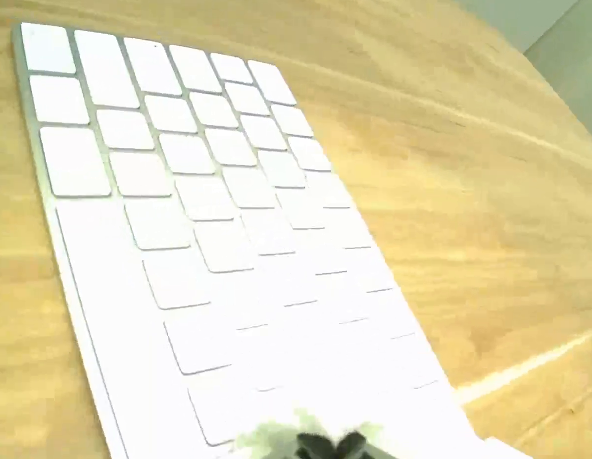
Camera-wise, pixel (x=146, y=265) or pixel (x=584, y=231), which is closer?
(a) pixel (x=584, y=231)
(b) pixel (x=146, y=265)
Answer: b
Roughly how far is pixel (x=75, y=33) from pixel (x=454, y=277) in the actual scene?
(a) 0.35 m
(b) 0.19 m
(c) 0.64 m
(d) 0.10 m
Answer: b
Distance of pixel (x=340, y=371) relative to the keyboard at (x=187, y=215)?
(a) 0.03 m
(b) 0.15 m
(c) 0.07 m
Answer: c
